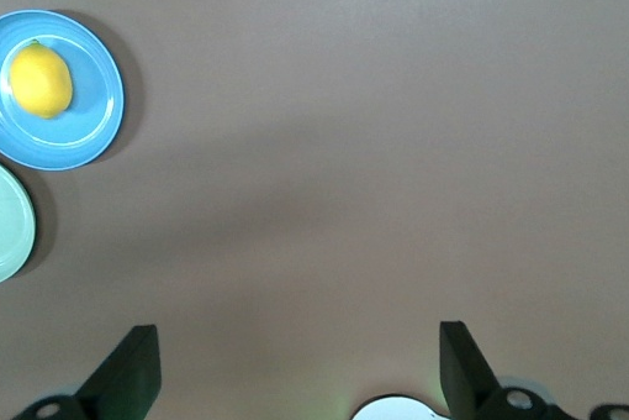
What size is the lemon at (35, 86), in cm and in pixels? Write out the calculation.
True size ≈ 7.0 cm
Edge pixels: (18, 104), (62, 60)
Size in pixels = sqrt((62 - 18)^2 + (104 - 60)^2) = 62 px
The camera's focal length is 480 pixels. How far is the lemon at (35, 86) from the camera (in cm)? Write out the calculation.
Depth = focal length * true size / size in pixels = 480 * 7.0 / 62 = 54.2 cm
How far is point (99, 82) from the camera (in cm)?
60.0
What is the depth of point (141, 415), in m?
0.13
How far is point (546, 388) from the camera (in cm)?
70.8
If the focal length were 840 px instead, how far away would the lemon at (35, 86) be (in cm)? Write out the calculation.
Depth = focal length * true size / size in pixels = 840 * 7.0 / 62 = 94.8 cm
